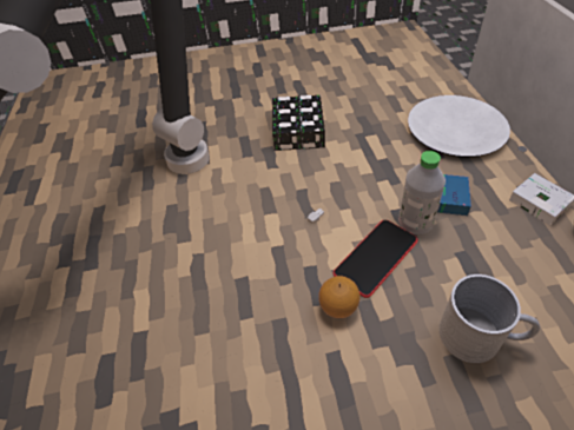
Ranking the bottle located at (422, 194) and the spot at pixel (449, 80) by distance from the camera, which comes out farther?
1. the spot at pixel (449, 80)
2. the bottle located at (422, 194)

1. the spot at pixel (449, 80)

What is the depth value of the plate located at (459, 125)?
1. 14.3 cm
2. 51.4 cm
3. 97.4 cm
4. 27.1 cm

3. 97.4 cm

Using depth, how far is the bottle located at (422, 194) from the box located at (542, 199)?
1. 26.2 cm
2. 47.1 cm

1. 26.2 cm

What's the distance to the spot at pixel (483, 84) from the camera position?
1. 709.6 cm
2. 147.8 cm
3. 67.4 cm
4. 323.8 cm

2. 147.8 cm

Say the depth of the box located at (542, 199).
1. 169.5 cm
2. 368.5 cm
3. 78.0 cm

3. 78.0 cm

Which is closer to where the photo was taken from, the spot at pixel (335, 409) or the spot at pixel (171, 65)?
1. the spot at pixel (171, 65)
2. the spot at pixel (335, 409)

2. the spot at pixel (335, 409)

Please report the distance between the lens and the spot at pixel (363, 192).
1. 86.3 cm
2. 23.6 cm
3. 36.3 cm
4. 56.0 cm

1. 86.3 cm

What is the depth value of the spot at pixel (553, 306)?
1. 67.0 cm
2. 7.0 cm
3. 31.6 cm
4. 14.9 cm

1. 67.0 cm

